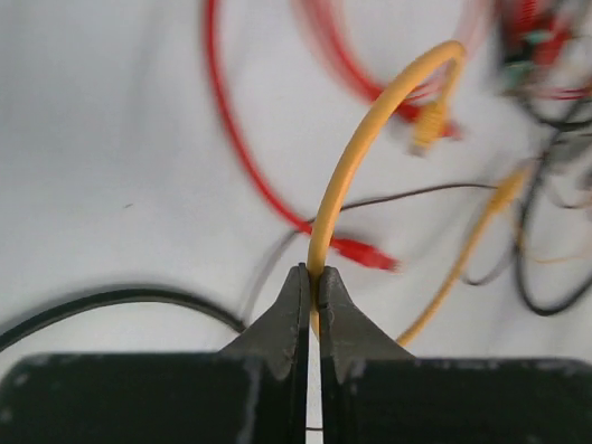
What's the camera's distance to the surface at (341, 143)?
0.240 meters.
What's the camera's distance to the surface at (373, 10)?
0.223 meters.
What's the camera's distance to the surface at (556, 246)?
0.377 meters.
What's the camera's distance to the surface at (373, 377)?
0.033 meters.
